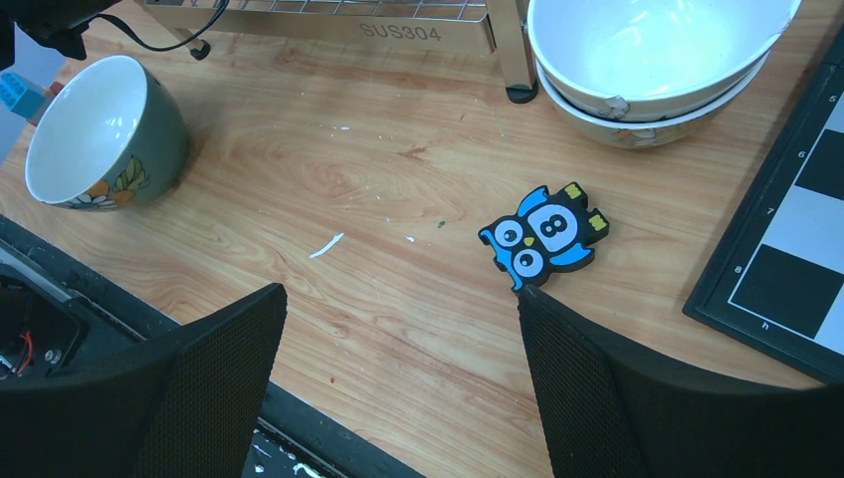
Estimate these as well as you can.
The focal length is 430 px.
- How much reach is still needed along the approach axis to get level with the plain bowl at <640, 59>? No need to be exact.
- About 0.16 metres.
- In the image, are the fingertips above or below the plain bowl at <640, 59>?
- Below.
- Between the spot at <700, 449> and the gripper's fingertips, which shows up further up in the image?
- The gripper's fingertips.
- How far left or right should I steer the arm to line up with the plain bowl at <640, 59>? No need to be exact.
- Right 0.14 metres.
